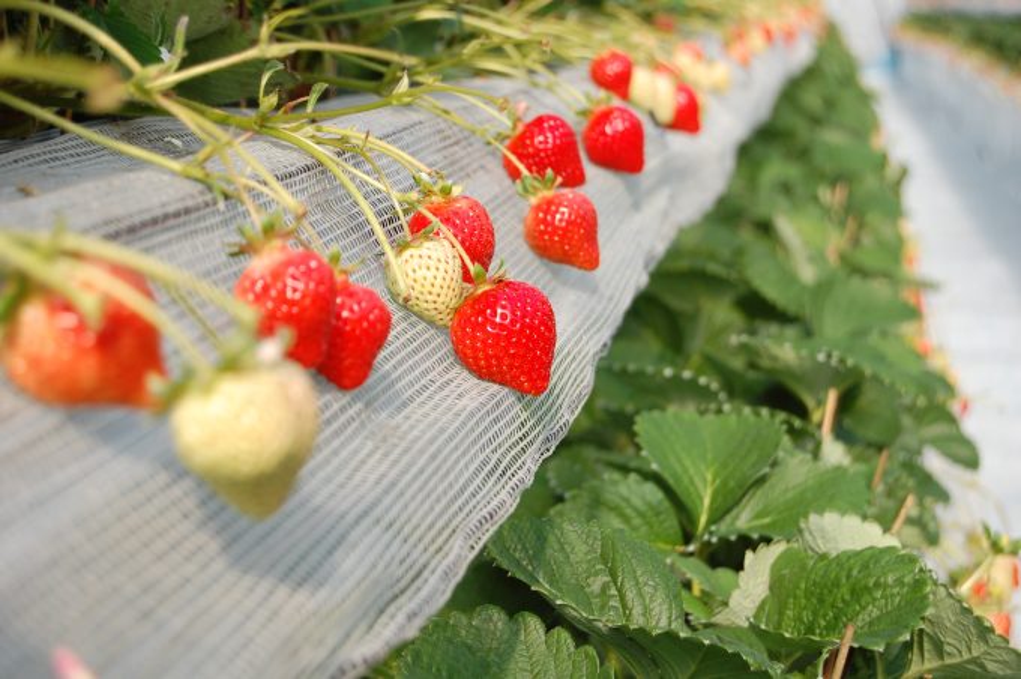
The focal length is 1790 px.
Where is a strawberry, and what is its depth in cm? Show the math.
Position in the image: (248, 433)
Endpoints: (213, 490), (293, 364)
Apparent span = sqrt((293 - 213)^2 + (490 - 364)^2) = 149 px
Real span: about 3.6 cm
Distance from the camera = focal length * real span / apparent span = 1790 * 3.6 / 149 = 43.2 cm
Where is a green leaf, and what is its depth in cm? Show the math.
Position in the image: (592, 574)
Endpoints: (496, 535), (683, 612)
Apparent span = sqrt((683 - 496)^2 + (612 - 535)^2) = 202 px
Real span: about 8.0 cm
Distance from the camera = focal length * real span / apparent span = 1790 * 8.0 / 202 = 70.9 cm
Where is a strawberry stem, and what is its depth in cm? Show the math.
Position in the image: (350, 191)
Endpoints: (274, 128), (406, 292)
Apparent span = sqrt((406 - 274)^2 + (292 - 128)^2) = 211 px
Real span: about 7.0 cm
Distance from the camera = focal length * real span / apparent span = 1790 * 7.0 / 211 = 59.4 cm
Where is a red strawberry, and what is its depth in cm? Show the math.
Position in the image: (292, 296)
Endpoints: (265, 244), (322, 361)
Apparent span = sqrt((322 - 265)^2 + (361 - 244)^2) = 130 px
Real span: about 3.6 cm
Distance from the camera = focal length * real span / apparent span = 1790 * 3.6 / 130 = 49.6 cm
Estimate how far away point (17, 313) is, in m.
0.43
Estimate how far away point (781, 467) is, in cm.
90.2
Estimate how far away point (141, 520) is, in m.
0.45
